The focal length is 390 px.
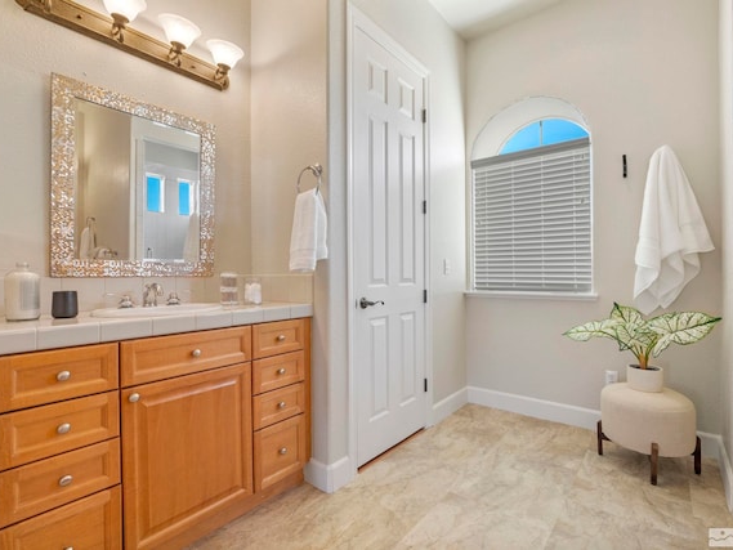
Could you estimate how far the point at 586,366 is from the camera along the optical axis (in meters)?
2.65

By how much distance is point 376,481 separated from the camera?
204 centimetres

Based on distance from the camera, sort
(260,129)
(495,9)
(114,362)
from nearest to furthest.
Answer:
(114,362), (260,129), (495,9)

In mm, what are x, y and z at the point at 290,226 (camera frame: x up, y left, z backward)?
(270, 416, -2139)

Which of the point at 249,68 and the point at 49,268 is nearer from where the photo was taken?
the point at 49,268

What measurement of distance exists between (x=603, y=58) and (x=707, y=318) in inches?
71.2

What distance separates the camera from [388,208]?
238cm

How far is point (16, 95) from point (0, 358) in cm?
111

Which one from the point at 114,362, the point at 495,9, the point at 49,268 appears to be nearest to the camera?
the point at 114,362

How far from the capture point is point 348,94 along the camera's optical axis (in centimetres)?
203

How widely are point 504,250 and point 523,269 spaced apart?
217mm

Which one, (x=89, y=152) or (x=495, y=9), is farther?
(x=495, y=9)

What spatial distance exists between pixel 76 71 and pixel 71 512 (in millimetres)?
1732

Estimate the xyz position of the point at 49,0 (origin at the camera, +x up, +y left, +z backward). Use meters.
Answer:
(1.12, 1.29, -1.61)

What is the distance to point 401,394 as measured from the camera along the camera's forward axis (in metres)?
2.48

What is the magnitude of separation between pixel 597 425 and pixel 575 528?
3.24ft

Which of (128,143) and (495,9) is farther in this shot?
(495,9)

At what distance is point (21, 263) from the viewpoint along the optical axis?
4.89ft

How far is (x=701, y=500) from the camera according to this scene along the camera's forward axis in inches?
70.1

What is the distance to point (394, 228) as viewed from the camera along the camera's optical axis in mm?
2434

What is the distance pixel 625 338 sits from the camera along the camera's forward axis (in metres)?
2.11

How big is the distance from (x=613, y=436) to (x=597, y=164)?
172 centimetres

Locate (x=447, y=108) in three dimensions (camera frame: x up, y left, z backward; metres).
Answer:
(1.29, -0.63, -2.98)
